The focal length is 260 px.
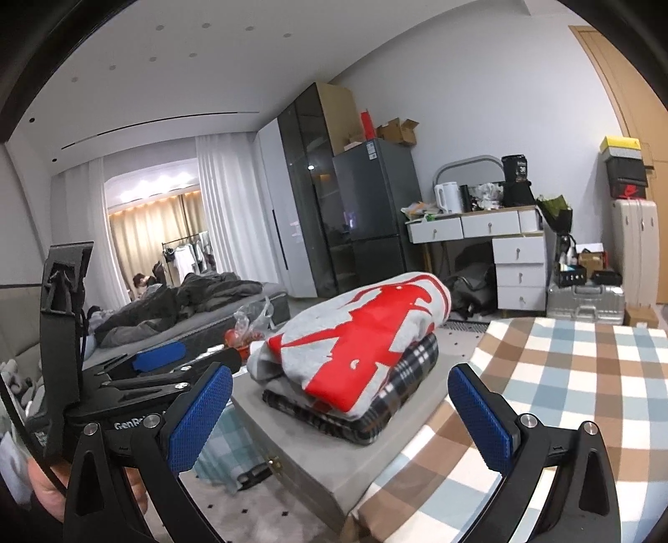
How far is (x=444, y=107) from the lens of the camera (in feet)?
5.101

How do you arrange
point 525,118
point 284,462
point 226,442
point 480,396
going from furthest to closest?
point 525,118, point 226,442, point 284,462, point 480,396

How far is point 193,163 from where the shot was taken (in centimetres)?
258.3

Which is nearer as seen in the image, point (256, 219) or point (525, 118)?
point (525, 118)

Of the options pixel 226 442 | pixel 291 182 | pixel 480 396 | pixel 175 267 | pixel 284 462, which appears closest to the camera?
pixel 480 396

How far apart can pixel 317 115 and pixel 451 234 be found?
1646 millimetres

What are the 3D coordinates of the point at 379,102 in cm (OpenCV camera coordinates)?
(36.2, -172.8, 194.1)

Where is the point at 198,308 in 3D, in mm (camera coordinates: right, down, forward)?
(-892, 131, 1434)

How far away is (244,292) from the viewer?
1500 mm

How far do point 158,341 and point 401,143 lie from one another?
2.219m

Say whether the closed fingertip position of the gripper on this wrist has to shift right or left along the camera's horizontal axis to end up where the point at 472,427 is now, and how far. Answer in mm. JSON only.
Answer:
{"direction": "right", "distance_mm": 53}

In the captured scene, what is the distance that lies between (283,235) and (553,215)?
2.670 meters

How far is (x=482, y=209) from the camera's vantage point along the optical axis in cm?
135.2

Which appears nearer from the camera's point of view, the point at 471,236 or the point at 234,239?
the point at 471,236

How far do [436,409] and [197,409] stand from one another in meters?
0.377

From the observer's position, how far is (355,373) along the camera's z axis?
0.245 m

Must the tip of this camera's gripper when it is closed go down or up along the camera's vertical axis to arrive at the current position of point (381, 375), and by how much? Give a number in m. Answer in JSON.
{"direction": "down", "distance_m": 0.057}

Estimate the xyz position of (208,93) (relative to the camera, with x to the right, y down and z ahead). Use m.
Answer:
(-1.243, -1.817, 1.658)

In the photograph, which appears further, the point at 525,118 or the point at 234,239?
the point at 234,239

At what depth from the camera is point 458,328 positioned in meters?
1.520

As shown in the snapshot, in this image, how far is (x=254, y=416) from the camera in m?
0.384

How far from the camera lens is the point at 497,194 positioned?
130.2 cm

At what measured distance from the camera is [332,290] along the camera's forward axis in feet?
8.675

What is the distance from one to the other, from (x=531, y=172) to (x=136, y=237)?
15.272 feet

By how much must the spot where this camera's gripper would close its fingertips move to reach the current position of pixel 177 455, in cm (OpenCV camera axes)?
(-5.7, 2.1, -6.9)

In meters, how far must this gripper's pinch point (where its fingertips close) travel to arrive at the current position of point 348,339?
0.138

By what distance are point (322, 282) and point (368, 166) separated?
4.387 feet
